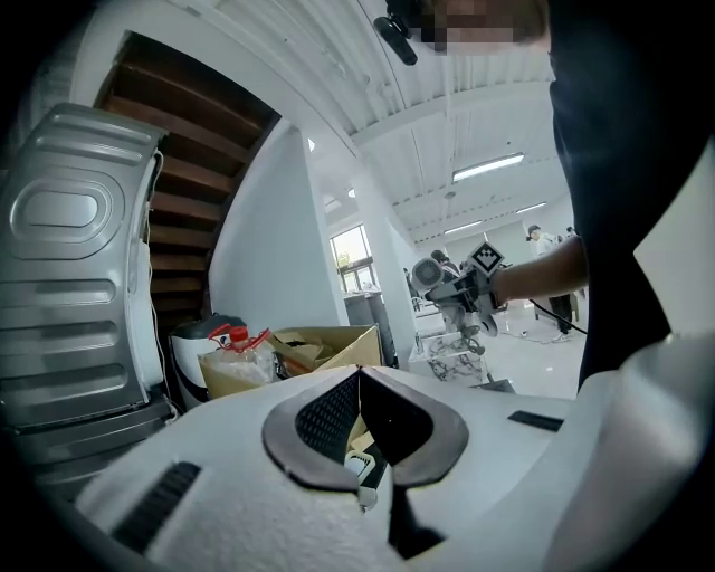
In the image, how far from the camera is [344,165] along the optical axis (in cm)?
159.1

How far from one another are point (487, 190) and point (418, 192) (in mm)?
1901

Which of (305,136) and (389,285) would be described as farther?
(389,285)

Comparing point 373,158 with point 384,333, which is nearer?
point 384,333

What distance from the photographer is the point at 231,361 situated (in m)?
0.410

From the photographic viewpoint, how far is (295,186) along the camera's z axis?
101.6cm

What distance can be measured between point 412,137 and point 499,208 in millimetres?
3984

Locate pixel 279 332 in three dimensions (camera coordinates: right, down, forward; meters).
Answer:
(-0.433, 0.269, 0.859)

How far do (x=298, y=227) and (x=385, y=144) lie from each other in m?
1.672

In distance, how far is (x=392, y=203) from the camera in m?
3.274

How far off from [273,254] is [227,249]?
824 millimetres

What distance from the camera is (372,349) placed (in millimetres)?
671

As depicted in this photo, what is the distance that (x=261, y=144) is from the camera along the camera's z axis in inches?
39.79

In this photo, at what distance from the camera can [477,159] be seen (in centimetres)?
194.9

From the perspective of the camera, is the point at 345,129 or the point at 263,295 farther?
the point at 345,129

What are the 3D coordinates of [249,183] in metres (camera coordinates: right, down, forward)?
(-1.025, -0.946, 1.284)

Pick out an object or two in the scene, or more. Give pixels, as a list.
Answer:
- grey ribbed metal appliance [67,258]

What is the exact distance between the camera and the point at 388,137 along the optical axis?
1.369m
